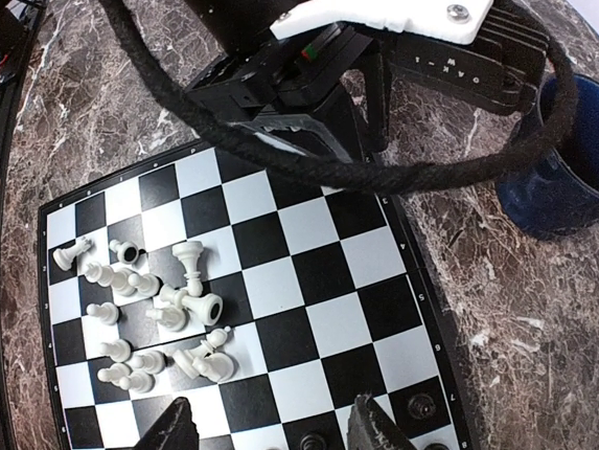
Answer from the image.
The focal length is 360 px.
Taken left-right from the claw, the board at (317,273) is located 27 millimeters to the right.
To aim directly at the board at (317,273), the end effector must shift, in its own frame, down.
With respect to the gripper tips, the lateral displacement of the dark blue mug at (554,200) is 159 millimeters to the right.
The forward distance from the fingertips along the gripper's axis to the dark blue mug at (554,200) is 89 millimeters.
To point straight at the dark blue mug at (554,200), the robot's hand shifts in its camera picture up.
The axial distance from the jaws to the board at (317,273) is 120 millimeters.
